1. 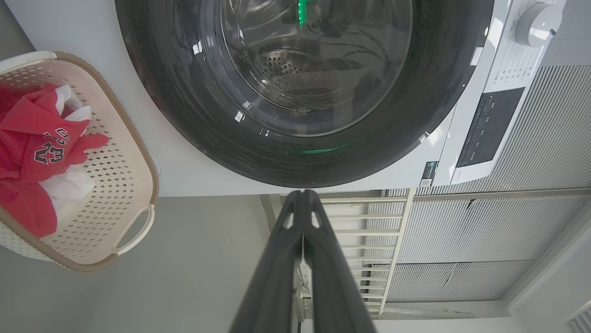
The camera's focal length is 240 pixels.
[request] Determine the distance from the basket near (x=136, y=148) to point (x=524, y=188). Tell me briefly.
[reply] ~79.2 inches
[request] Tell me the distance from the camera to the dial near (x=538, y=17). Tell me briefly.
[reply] About 11.2 inches from the camera.
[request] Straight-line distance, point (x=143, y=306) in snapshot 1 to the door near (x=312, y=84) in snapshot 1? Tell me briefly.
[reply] About 26.9 inches.
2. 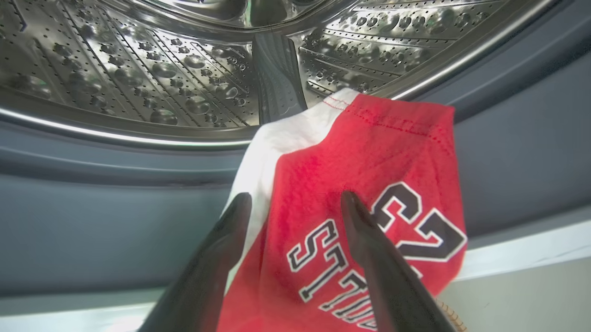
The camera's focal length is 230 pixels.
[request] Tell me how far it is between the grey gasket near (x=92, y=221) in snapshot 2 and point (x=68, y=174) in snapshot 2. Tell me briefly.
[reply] Around 1.3 inches, point to point.
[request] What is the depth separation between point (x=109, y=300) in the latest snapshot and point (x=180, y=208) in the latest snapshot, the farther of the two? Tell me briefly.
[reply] 1.3 inches behind.
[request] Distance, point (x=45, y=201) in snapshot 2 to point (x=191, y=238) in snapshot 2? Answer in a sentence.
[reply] I get 2.9 inches.
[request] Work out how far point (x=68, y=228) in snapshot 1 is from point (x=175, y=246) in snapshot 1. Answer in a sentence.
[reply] It's about 16.0 inches.
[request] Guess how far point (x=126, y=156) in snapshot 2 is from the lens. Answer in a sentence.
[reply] Point (x=126, y=156) in snapshot 2 sits about 5.4 inches away.
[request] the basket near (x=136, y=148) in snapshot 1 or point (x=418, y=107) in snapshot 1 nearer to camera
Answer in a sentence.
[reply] That's point (x=418, y=107) in snapshot 1.
